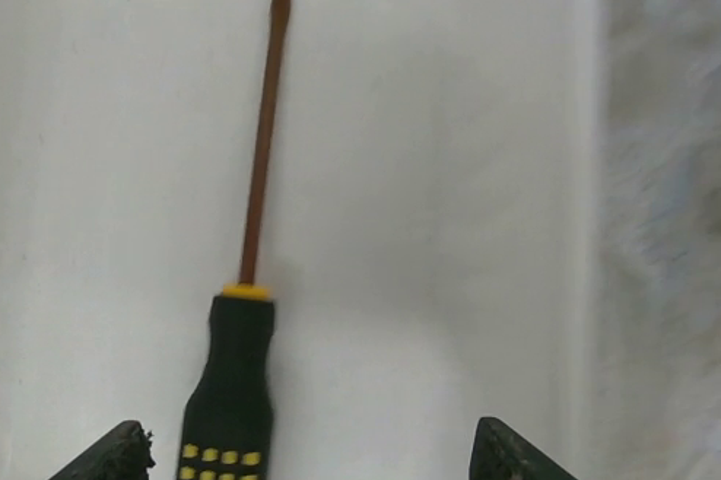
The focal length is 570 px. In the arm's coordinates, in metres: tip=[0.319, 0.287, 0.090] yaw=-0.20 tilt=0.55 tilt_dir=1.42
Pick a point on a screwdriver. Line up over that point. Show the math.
Screwdriver: pixel (238, 359)
Where the gripper would land: (318, 381)
Gap right in the image ≈ -0.022 m
Gap up in the image ≈ 0.008 m
Image right, in the arm's axes = (cos(yaw), sin(yaw)) = (cos(-0.20), sin(-0.20)) = (0.980, -0.199)
Image up, in the arm's axes = (-sin(yaw), cos(yaw)) = (0.199, 0.980)
Move = gap right × image right + gap up × image up = -0.022 × (0.980, -0.199) + 0.008 × (0.199, 0.980) = (-0.020, 0.012) m
Goal = tip + move = (0.319, 0.287) + (-0.020, 0.012) = (0.299, 0.299) m
Length of the move = √((-0.020)² + 0.012²) = 0.023 m
Lined up to begin with (within 0.02 m)? 0.023 ≥ 0.02, so no
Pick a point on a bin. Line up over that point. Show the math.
Bin: pixel (2, 184)
Where the gripper would land: (318, 381)
Gap right in the image ≈ -0.104 m
Gap up in the image ≈ 0.063 m
Image right, in the arm's axes = (cos(yaw), sin(yaw)) = (cos(-0.20), sin(-0.20)) = (0.980, -0.199)
Image up, in the arm's axes = (-sin(yaw), cos(yaw)) = (0.199, 0.980)
Move = gap right × image right + gap up × image up = -0.104 × (0.980, -0.199) + 0.063 × (0.199, 0.980) = (-0.089, 0.082) m
Goal = tip + move = (0.319, 0.287) + (-0.089, 0.082) = (0.230, 0.369) m
Length of the move = √((-0.089)² + 0.082²) = 0.121 m
Lined up to begin with (within 0.02 m)? 0.121 ≥ 0.02, so no
